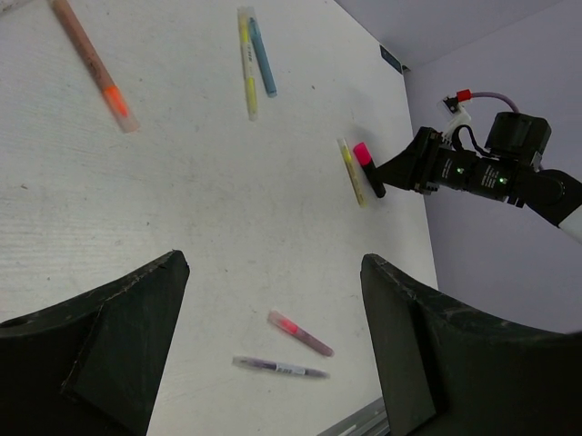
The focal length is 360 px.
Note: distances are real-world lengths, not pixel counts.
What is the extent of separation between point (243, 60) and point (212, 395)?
0.383m

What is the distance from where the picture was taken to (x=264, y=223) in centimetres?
42.2

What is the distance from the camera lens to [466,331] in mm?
67

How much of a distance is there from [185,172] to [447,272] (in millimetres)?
696

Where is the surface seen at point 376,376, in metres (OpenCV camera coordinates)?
(0.139, 0.235, 0.537)

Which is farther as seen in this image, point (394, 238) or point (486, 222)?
point (486, 222)

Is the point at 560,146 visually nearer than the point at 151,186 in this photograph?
No

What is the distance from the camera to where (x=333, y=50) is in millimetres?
626

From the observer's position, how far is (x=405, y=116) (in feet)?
2.714

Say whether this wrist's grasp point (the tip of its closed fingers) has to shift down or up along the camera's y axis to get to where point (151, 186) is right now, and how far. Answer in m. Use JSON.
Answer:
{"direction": "up", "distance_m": 0.048}

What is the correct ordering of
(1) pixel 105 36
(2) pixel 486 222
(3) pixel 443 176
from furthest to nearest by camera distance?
(2) pixel 486 222
(3) pixel 443 176
(1) pixel 105 36

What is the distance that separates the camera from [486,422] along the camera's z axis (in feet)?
0.202

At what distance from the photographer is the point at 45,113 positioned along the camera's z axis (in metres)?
0.270

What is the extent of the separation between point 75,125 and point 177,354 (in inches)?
8.27

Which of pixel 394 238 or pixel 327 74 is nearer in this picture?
pixel 327 74

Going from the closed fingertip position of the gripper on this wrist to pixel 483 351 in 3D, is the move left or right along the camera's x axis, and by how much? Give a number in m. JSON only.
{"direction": "right", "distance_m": 0.037}

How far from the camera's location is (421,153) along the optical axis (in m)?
0.535

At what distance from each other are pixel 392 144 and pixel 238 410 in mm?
586

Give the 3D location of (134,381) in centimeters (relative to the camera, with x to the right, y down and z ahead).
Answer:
(-4.4, 4.7, 10.3)

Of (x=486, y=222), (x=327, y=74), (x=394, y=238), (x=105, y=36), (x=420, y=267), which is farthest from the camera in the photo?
(x=486, y=222)

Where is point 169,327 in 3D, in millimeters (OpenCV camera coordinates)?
(-43, 40, 133)

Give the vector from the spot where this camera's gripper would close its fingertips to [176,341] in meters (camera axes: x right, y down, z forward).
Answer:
(-0.090, 0.089, 0.165)

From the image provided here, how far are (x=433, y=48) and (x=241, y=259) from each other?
76.6cm

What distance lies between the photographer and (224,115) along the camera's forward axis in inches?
16.00

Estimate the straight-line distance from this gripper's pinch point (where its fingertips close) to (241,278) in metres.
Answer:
0.240

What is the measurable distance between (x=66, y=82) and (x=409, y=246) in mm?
622

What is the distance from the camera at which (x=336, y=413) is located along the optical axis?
0.455 m
